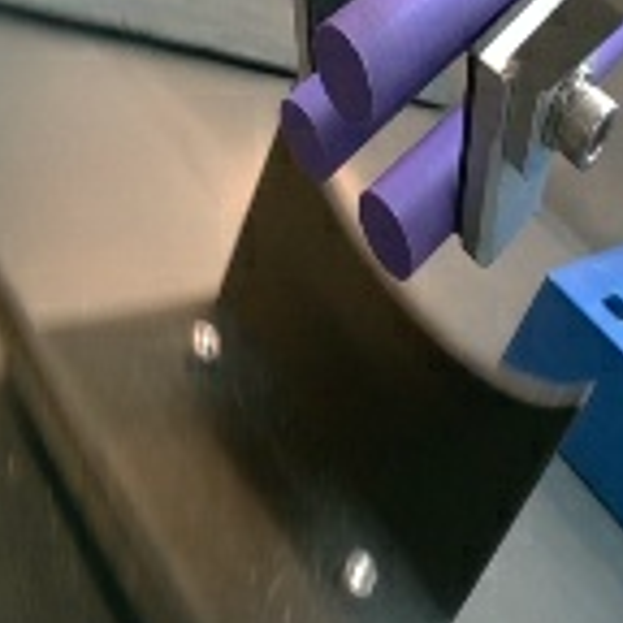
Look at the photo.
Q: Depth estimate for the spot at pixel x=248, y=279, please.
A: 9.6 inches
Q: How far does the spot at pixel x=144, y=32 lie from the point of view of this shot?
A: 15.1 inches
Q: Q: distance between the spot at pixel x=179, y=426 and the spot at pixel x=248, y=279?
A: 2.2 inches
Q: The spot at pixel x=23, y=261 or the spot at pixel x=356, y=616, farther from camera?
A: The spot at pixel x=23, y=261
